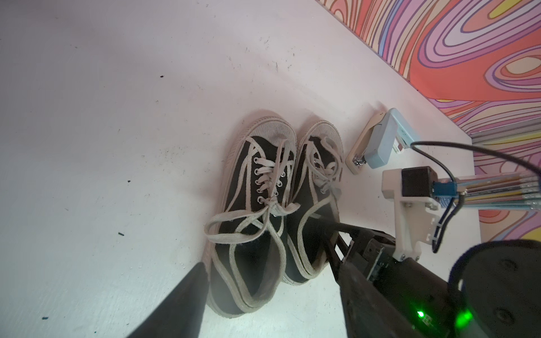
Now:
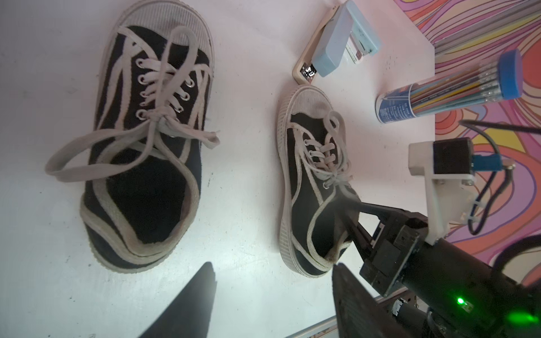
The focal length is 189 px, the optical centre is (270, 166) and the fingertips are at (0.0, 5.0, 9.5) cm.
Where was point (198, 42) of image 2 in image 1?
[290, 146]
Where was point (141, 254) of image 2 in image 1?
[250, 305]
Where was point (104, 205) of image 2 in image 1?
[231, 262]
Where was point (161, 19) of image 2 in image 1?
[271, 132]
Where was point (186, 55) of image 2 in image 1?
[283, 155]
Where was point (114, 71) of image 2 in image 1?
[242, 166]
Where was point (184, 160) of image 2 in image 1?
[280, 234]
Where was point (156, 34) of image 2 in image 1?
[268, 141]
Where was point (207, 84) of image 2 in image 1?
[292, 174]
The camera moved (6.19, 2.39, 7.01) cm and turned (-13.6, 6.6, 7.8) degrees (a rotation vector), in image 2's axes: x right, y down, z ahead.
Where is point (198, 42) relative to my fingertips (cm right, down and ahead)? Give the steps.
In image 1: (290, 146)
Lens distortion: small
Without the rotation = (290, 146) rotated by (13.6, -6.6, -7.8) degrees = (262, 98)
Disparity in x = 262 − 198 = 64 px
Pixels from centre = 262 − 270 = -8 px
Depth = (focal length × move right − pixels from centre × move ahead) ÷ disparity = (189 × 6.19 − (-8) × 7.01) ÷ 64 = (1169.91 − (-56.08)) ÷ 64 = 1225.99 ÷ 64 = 19.2 cm
Right of the camera ≈ -7.3 cm
Down from the camera ≈ -11.8 cm
Offset = (right, down, depth) − fingertips = (-7.3, -11.8, 19.2) − (0.0, 5.0, 9.5) = (-7.3, -16.8, 9.7) cm
Is that point where the fingertips would close? no
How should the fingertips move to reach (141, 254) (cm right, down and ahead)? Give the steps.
In image 1: (250, 305)
Lens distortion: small
Without the rotation = (250, 305) rotated by (13.6, -6.6, -7.8) degrees = (246, 249)
Disparity in x = 246 − 141 = 105 px
Pixels from centre = 246 − 270 = -24 px
Depth = (focal length × move right − pixels from centre × move ahead) ÷ disparity = (189 × 6.19 − (-24) × 7.01) ÷ 105 = (1169.91 − (-168.24)) ÷ 105 = 1338.15 ÷ 105 = 12.7 cm
Right of the camera ≈ -8.6 cm
Down from the camera ≈ 5.6 cm
Offset = (right, down, depth) − fingertips = (-8.6, 5.6, 12.7) − (0.0, 5.0, 9.5) = (-8.6, 0.6, 3.2) cm
Is that point where the fingertips would close? no
